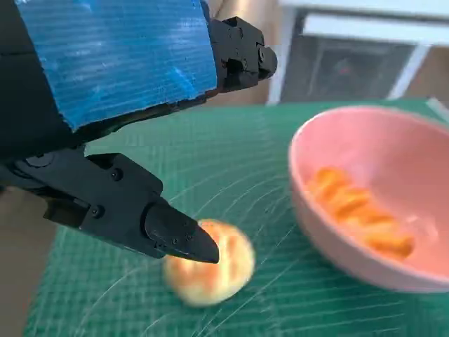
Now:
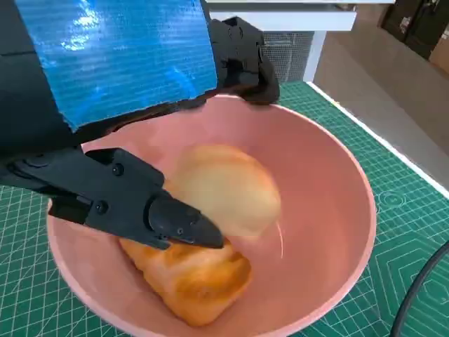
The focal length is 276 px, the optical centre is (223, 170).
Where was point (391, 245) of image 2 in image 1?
out of view
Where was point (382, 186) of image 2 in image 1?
out of view
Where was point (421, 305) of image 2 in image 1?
out of view
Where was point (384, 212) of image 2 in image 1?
out of view
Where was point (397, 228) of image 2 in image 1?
out of view
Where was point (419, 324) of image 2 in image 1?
out of view
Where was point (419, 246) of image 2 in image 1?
out of view
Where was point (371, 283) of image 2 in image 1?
out of view
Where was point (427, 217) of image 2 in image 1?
out of view
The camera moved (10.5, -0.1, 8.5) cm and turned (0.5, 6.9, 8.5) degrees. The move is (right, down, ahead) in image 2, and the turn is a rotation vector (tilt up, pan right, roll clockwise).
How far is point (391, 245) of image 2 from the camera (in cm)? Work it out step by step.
Match in image 1: out of view, so can't triangulate
Depth by eye: about 25.7 cm
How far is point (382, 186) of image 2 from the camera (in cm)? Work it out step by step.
Match in image 1: out of view, so can't triangulate
Depth by eye: about 31.1 cm
